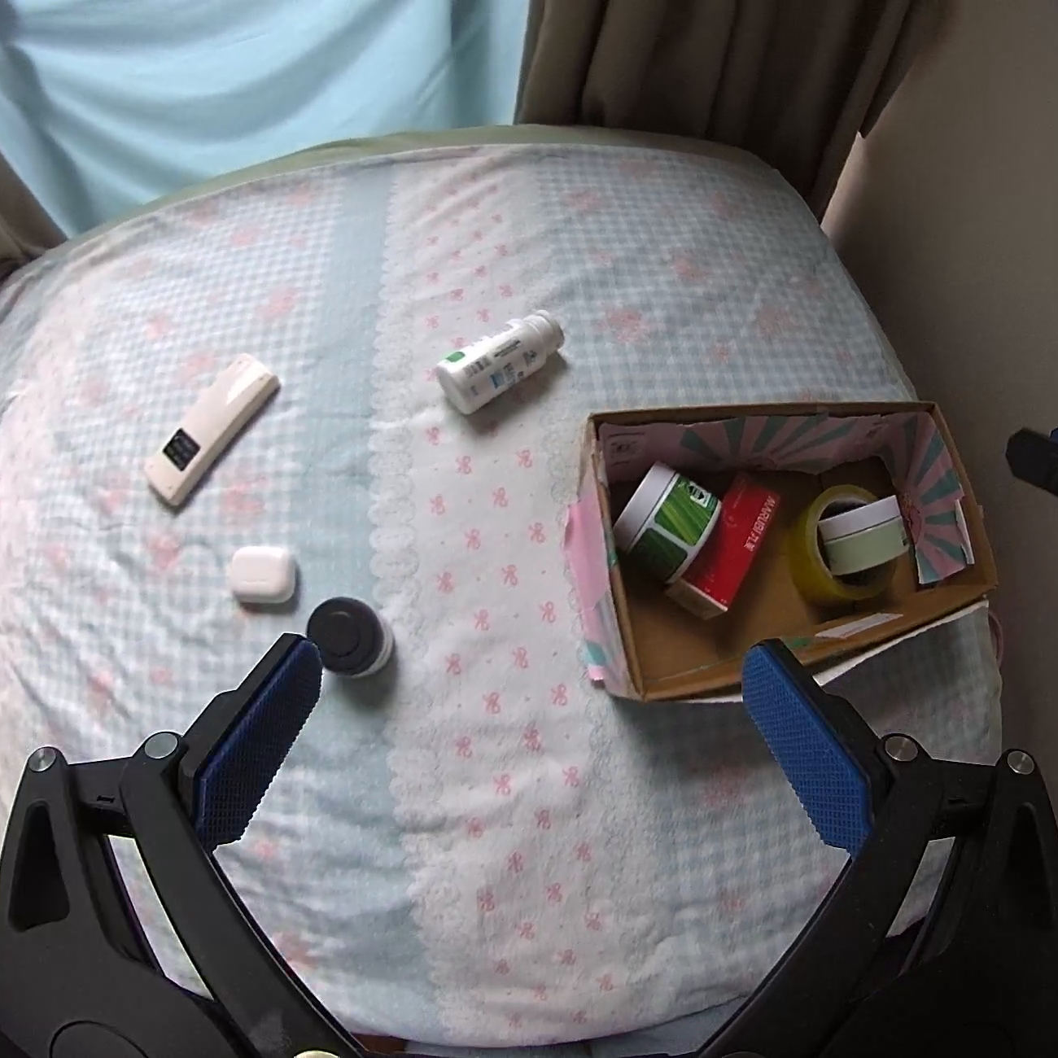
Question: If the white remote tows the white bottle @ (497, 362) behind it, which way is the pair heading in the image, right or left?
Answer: Left

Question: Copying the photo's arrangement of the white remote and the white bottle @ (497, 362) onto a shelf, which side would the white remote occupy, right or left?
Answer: Left

